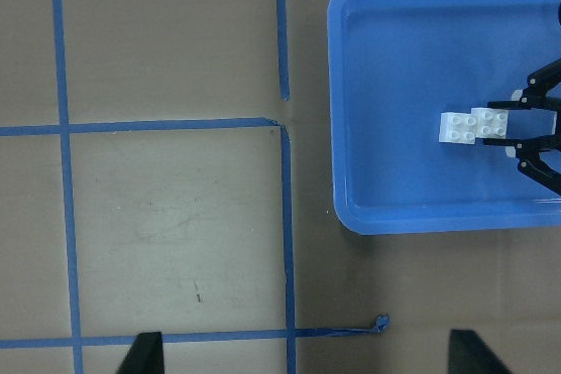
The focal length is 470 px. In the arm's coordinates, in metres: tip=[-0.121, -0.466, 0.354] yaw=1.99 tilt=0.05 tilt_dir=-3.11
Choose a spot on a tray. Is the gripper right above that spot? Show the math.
Tray: at (427, 45)
Spot straight below the gripper: (278, 199)
Gap right in the image ≈ 0.166 m
Gap up in the image ≈ 0.167 m
Image right, in the arm's axes = (cos(yaw), sin(yaw)) = (cos(1.99), sin(1.99)) = (-0.407, 0.913)
Image up, in the arm's axes = (-sin(yaw), cos(yaw)) = (-0.913, -0.407)
Move = gap right · image right + gap up · image up = 0.166 · (-0.407, 0.913) + 0.167 · (-0.913, -0.407) = (-0.220, 0.084) m
Target = tip + move = (-0.121, -0.466) + (-0.220, 0.084) = (-0.341, -0.382) m
Length of the move = √((-0.220)² + 0.084²) = 0.235 m
Lined up (within 0.02 m)? 0.235 ≥ 0.02, so no
